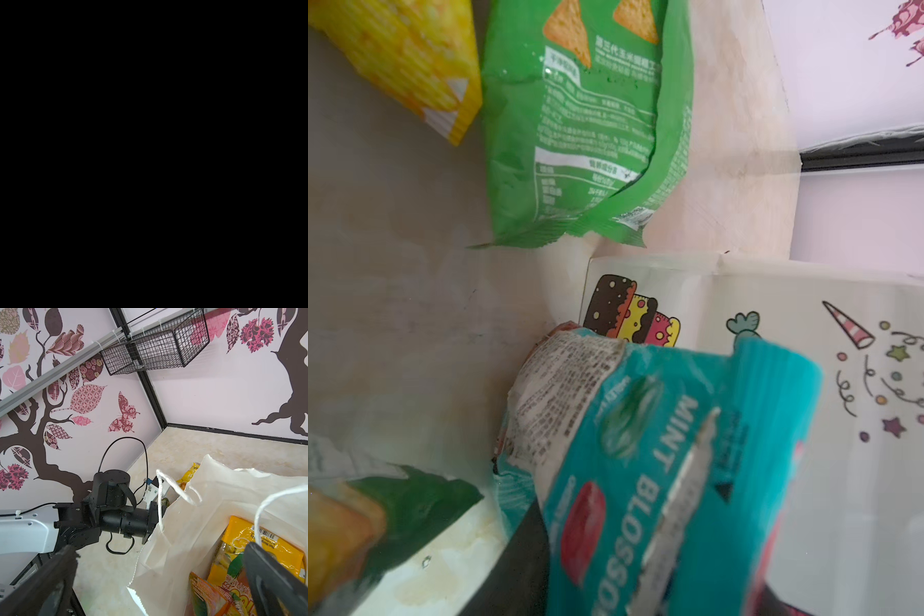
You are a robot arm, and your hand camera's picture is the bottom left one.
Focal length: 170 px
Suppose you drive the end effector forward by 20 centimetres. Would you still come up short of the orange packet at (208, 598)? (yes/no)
no

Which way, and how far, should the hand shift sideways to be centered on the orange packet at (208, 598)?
That's 3.5 inches to the right.

